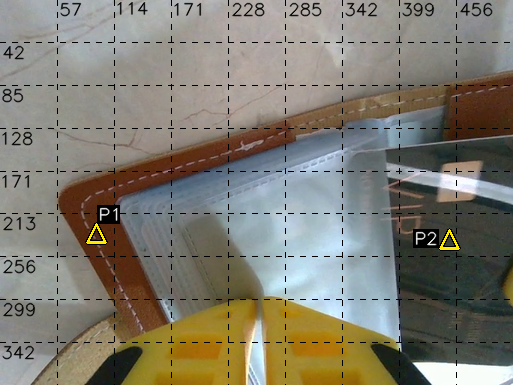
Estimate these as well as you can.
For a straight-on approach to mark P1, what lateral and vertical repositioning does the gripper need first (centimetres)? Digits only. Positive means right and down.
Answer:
[-3.7, -3.1]
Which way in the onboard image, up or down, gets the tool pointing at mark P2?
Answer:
up
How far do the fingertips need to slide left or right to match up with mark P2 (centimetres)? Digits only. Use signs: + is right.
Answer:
5.2
